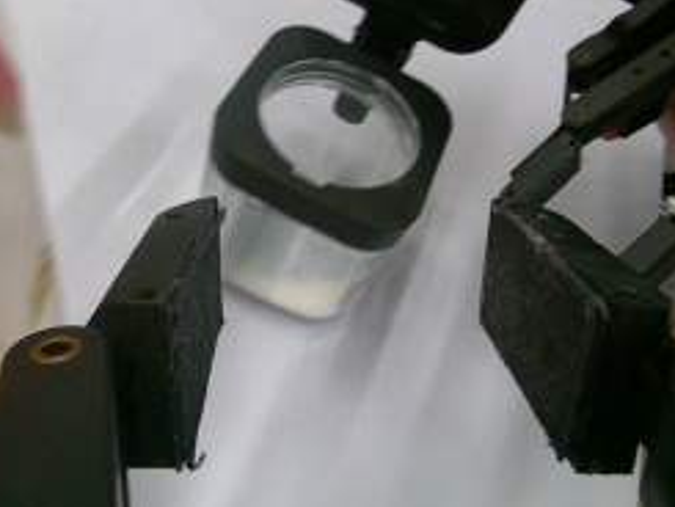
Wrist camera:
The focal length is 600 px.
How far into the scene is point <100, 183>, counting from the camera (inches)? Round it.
10 in
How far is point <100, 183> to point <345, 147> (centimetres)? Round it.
11 cm
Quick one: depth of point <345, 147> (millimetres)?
227 mm
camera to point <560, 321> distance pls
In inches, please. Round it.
3 in
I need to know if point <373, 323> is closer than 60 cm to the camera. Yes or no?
Yes
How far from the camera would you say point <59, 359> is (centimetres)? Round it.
7 cm
